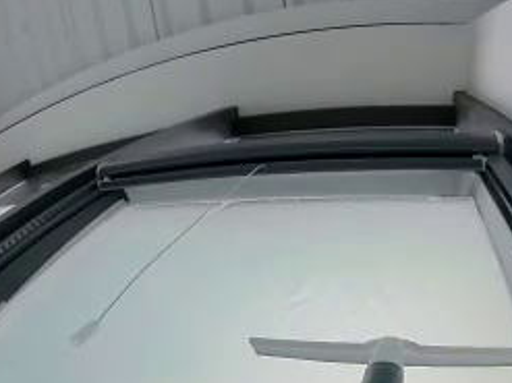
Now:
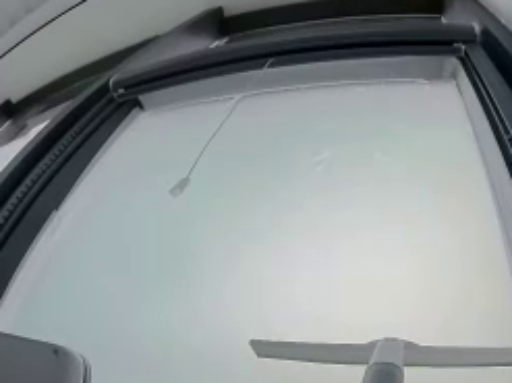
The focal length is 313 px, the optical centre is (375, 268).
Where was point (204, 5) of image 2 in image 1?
[220, 102]
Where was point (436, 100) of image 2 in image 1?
[450, 217]
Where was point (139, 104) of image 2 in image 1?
[125, 196]
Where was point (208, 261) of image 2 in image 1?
out of view
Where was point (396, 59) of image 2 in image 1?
[405, 172]
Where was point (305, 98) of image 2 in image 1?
[297, 212]
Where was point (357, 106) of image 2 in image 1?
[356, 227]
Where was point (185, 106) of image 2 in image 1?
[170, 206]
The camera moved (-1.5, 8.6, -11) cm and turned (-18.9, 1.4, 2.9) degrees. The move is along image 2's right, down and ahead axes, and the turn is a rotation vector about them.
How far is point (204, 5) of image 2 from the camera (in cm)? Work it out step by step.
Same point in image 1: (220, 102)
Lens distortion: too large to triangulate
Depth: about 94.4 cm
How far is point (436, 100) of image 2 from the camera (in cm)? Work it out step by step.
Same point in image 1: (450, 217)
Lens distortion: too large to triangulate
Depth: about 52.5 cm
